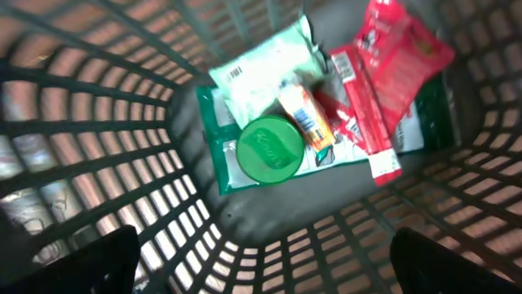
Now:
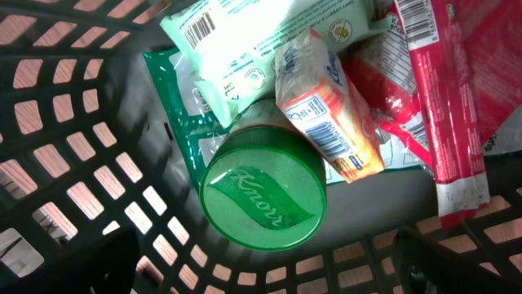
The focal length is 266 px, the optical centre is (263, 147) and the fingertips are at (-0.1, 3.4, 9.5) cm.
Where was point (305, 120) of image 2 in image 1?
[291, 105]
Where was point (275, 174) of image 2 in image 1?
[277, 133]
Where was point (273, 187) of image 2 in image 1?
[276, 141]
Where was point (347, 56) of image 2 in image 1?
[314, 90]
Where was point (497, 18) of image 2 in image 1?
[383, 69]
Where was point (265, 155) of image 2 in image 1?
[272, 121]
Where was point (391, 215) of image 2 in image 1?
[349, 196]
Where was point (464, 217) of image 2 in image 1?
[388, 179]
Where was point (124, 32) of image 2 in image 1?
[190, 74]
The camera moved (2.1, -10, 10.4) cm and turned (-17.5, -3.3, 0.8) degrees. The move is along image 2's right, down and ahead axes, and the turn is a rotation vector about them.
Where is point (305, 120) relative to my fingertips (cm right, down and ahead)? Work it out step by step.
In image 1: (291, 105)
Lens distortion: small
With the camera's turn undone = (291, 105) rotated by (17.5, 3.3, -0.8) degrees = (309, 13)
Disparity in y = 13 − 120 = -107 px
Pixels from centre = 13 − 147 = -134 px
Depth = (focal length × move down − pixels from centre × move ahead) / disparity = (266 × (-10) − (-134) × 10.4) / (-107) = (-2660 − (-1393.6)) / (-107) = -1266.4 / (-107) = 11.8 cm
Right of the camera = (x − centre x) × depth / focal length = (305 − 263) × 11.8 / 266 = 1.9 cm
Down from the camera = (y − centre y) × depth / focal length = (120 − 147) × 11.8 / 266 = -1.2 cm
From the fingertips = (right, down, depth) − fingertips = (1.9, -1.2, 11.8) − (-0.1, 3.4, 9.5) = (2.0, -4.6, 2.3) cm
If I closed now, would that point be between the fingertips? no
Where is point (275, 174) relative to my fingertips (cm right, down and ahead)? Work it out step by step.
In image 1: (277, 133)
Lens distortion: small
With the camera's turn undone = (277, 133) rotated by (17.5, 3.3, -0.8) degrees = (293, 47)
Disparity in y = 47 − 174 = -127 px
Pixels from centre = 47 − 147 = -100 px
Depth = (focal length × move down − pixels from centre × move ahead) / disparity = (266 × (-10) − (-100) × 10.4) / (-127) = (-2660 − (-1040)) / (-127) = -1620 / (-127) = 12.8 cm
Right of the camera = (x − centre x) × depth / focal length = (275 − 263) × 12.8 / 266 = 0.6 cm
Down from the camera = (y − centre y) × depth / focal length = (174 − 147) × 12.8 / 266 = 1.3 cm
From the fingertips = (right, down, depth) − fingertips = (0.6, 1.3, 12.8) − (-0.1, 3.4, 9.5) = (0.7, -2.1, 3.3) cm
If I closed now, would that point be between the fingertips? no
